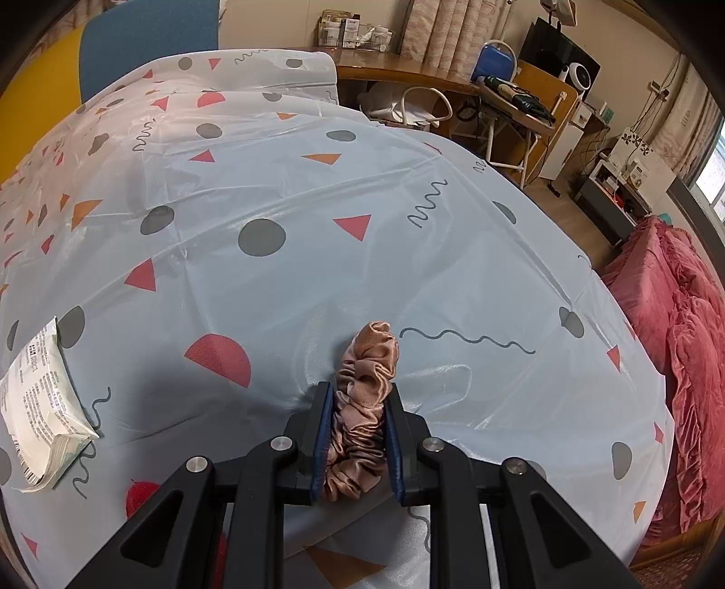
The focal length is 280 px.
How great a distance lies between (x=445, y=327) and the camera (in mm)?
153

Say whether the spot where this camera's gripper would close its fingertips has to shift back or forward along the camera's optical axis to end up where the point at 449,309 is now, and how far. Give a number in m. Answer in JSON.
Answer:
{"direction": "forward", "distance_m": 0.030}

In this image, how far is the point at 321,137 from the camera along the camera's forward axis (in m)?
0.246

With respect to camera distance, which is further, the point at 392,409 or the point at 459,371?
the point at 459,371

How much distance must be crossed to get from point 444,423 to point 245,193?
8.01 inches

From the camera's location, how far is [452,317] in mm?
157

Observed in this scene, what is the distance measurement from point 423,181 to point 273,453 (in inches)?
9.22

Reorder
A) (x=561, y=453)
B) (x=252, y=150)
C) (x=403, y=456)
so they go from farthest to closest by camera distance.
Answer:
1. (x=252, y=150)
2. (x=561, y=453)
3. (x=403, y=456)

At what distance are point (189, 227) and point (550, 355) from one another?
10.37 inches

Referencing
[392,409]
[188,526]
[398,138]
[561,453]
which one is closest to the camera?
[188,526]

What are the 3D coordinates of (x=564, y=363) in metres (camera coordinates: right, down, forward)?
(0.145, 0.032, 0.152)

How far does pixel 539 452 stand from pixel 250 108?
44.0cm

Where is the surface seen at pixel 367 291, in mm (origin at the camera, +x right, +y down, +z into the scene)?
(7, -15, 158)

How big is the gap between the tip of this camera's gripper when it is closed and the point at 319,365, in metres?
0.023

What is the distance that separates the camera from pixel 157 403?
108 mm

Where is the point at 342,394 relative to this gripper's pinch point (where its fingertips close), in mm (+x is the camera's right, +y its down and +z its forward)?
(-6, -5, -19)

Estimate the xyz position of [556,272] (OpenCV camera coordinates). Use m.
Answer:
(0.179, -0.039, 0.198)

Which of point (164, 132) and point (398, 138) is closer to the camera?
point (164, 132)

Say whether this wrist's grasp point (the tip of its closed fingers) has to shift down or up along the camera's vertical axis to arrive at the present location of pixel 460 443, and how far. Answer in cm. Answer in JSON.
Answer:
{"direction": "down", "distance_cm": 2.5}

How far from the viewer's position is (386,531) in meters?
0.096

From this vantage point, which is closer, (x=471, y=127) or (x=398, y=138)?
(x=398, y=138)

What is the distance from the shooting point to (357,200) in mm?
197

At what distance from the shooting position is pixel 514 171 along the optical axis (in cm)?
128.8

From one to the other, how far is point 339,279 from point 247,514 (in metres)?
0.130

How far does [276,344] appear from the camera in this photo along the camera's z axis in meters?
0.135

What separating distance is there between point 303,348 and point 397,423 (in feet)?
0.214

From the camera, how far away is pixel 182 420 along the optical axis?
0.353 feet
